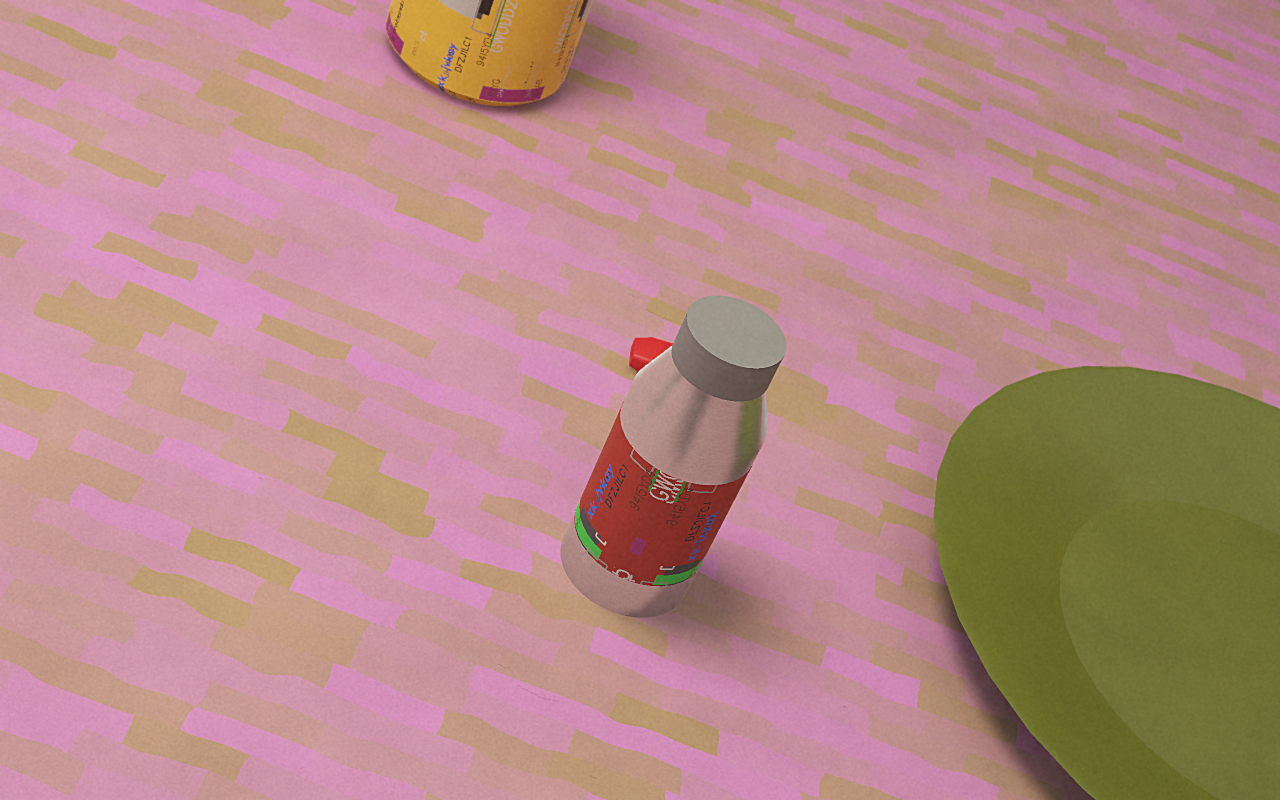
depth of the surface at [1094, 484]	710 millimetres
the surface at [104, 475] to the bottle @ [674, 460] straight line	167 millimetres
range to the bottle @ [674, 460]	554 millimetres
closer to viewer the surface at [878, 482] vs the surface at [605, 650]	the surface at [605, 650]
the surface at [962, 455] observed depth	676 millimetres
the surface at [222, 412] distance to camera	603 millimetres
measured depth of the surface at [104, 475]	569 millimetres
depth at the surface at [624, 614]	596 millimetres
